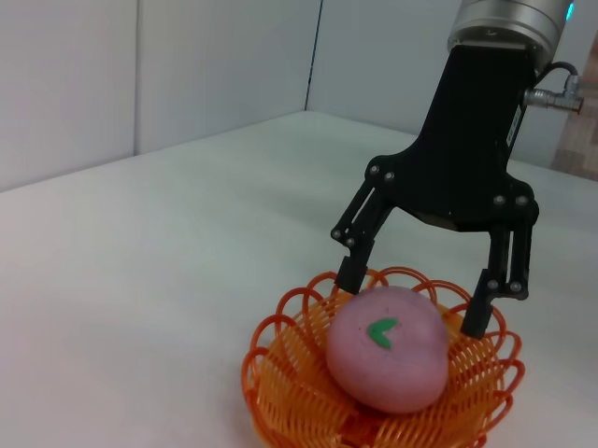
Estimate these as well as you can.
Q: which is deeper point (595, 252) or point (81, 402)
A: point (595, 252)
Q: which is deeper point (96, 91) or point (206, 285)
A: point (96, 91)
Q: which is deeper point (577, 422) or point (543, 360)
A: point (543, 360)
